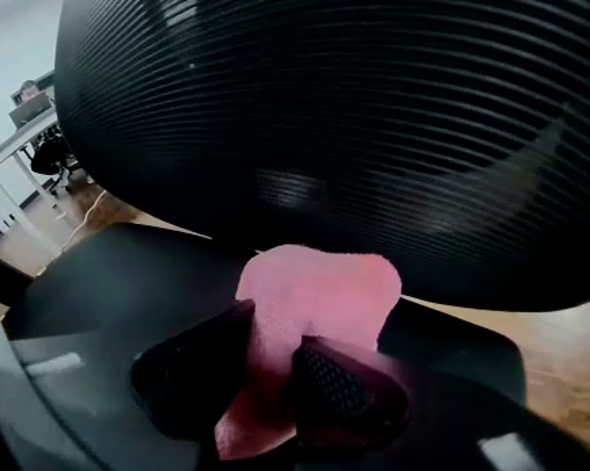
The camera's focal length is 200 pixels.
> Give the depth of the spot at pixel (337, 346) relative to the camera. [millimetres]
84 mm
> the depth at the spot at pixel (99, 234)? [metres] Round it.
0.21 m
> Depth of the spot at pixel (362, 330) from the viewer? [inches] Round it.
4 in
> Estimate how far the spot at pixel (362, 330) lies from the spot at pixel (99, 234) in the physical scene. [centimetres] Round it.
31 cm
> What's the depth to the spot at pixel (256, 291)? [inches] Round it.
4 in
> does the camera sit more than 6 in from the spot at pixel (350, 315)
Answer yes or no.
no
